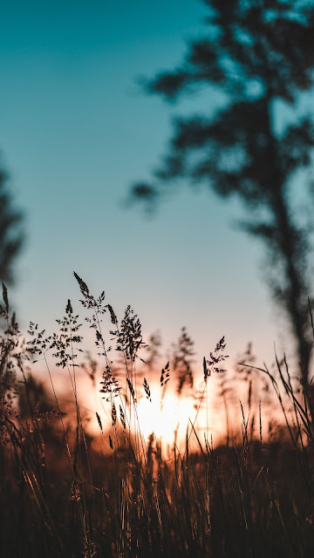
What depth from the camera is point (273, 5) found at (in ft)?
29.0

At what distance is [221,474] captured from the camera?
5.30ft

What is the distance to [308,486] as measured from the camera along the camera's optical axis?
152 cm

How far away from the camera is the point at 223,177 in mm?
9000

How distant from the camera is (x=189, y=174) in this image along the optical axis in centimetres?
912

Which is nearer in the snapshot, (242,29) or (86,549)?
(86,549)

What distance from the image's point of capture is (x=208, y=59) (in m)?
9.27

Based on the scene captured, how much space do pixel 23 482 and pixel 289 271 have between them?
7101mm

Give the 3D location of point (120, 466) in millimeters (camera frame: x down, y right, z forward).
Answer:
(668, -129, 1755)

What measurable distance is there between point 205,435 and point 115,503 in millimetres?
340

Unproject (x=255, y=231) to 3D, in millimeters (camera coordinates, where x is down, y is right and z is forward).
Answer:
(-847, 1749, 8758)

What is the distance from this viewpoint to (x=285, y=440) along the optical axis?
3561 millimetres

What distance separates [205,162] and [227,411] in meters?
7.53

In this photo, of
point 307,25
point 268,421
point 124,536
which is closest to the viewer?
point 124,536

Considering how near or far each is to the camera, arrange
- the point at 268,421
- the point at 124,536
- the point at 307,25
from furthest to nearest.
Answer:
the point at 307,25 → the point at 268,421 → the point at 124,536

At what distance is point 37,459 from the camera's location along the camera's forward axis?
1597 millimetres

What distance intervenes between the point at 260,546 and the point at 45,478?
2.36 feet

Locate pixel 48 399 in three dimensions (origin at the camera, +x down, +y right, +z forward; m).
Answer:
(1.38, -1.24, 5.60)

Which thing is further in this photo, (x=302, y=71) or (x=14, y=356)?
(x=302, y=71)

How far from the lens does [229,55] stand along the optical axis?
30.5ft

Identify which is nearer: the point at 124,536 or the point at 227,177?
the point at 124,536

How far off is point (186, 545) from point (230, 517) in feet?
0.54

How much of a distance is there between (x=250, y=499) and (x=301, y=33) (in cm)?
891
